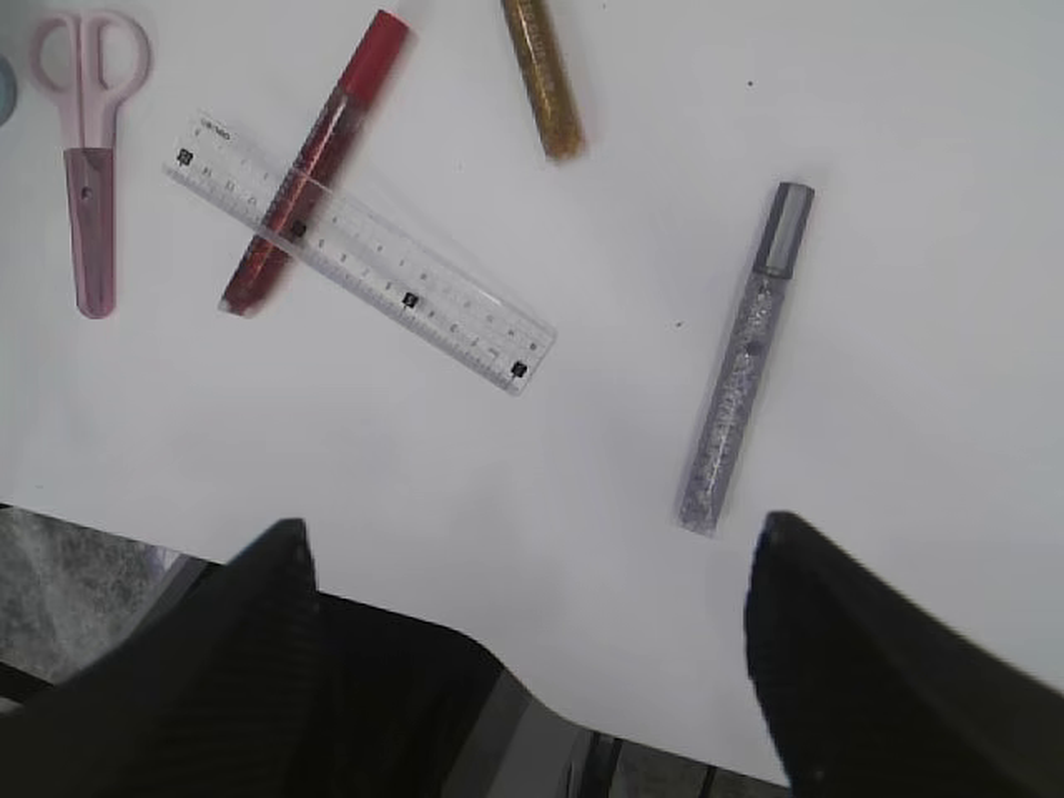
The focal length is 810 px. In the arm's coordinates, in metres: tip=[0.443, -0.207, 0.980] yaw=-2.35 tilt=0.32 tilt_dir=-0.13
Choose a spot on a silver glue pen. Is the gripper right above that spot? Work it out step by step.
Silver glue pen: at (743, 359)
Spot straight below the gripper: (619, 347)
Gap right in the image ~ 0.045 m
Gap up in the image ~ -0.002 m
Image right, in the arm's axes = (cos(yaw), sin(yaw)) = (cos(-2.35), sin(-2.35)) = (-0.703, -0.711)
Image up, in the arm's axes = (-sin(yaw), cos(yaw)) = (0.711, -0.703)
Move = gap right * image right + gap up * image up = 0.045 * (-0.703, -0.711) + (-0.002) * (0.711, -0.703) = (-0.033, -0.031) m
Target = tip + move = (0.443, -0.207) + (-0.033, -0.031) = (0.410, -0.238) m
Distance to move = sqrt((-0.033)**2 + (-0.031)**2) = 0.045 m
Lined up (within 0.02 m)? 0.045 >= 0.02, so no
